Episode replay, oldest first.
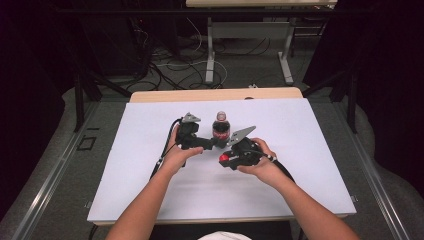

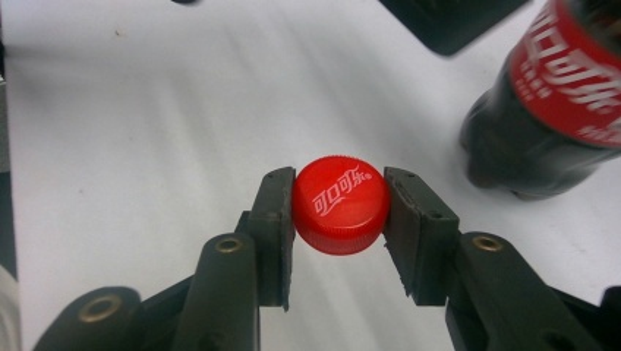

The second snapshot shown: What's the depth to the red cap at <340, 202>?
~8.6 centimetres
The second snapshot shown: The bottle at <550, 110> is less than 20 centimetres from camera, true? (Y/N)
Y
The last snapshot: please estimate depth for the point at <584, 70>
~10.0 centimetres
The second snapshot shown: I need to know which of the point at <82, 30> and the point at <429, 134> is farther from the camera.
The point at <82, 30>
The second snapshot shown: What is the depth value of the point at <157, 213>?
~18.1 centimetres
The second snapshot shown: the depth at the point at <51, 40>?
~24.5 centimetres
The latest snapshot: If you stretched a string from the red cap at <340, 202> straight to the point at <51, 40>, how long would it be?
~28.5 centimetres
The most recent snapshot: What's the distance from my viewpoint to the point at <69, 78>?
~22.7 centimetres
